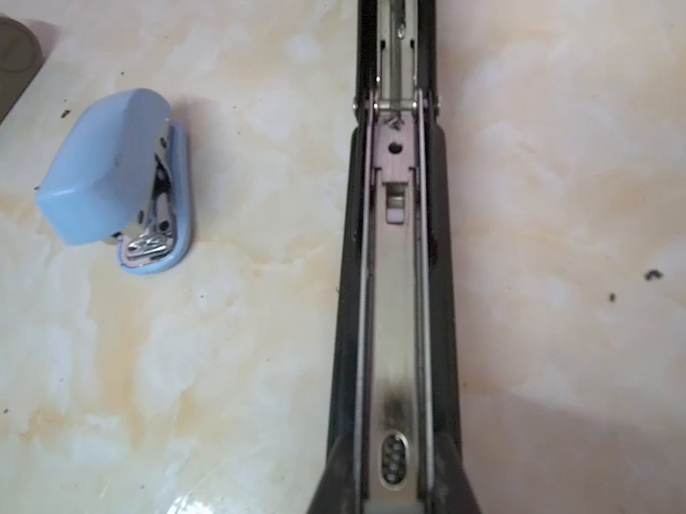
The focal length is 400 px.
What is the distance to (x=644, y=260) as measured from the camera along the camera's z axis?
106mm

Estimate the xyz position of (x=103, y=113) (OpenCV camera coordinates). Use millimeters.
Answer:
(-79, -46, 143)

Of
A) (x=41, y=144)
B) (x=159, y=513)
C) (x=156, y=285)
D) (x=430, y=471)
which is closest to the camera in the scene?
(x=430, y=471)

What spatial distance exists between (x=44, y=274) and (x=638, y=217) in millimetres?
212

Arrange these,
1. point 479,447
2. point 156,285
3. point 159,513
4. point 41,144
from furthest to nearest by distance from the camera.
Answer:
point 41,144
point 156,285
point 159,513
point 479,447

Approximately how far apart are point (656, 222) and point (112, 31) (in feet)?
0.810

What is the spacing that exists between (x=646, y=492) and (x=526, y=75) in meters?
0.121

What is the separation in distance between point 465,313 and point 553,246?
3.2 centimetres

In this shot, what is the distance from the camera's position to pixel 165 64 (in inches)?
7.44

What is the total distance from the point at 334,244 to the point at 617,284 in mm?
86

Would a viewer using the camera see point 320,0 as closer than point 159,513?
No

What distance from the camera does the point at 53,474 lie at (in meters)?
0.145

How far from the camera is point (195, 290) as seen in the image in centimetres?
14.9

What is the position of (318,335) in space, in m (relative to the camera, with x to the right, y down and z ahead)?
(-0.007, 0.023, 0.130)

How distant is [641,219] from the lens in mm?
109

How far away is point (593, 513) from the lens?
9.6 centimetres

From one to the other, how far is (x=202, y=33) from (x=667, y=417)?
0.718 feet

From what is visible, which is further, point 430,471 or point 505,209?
point 505,209

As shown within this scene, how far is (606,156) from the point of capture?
117 millimetres

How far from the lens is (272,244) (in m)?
0.145

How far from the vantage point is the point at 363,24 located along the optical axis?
11.5cm

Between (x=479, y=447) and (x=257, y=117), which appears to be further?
(x=257, y=117)

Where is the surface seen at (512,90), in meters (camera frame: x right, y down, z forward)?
(0.060, -0.055, 0.133)
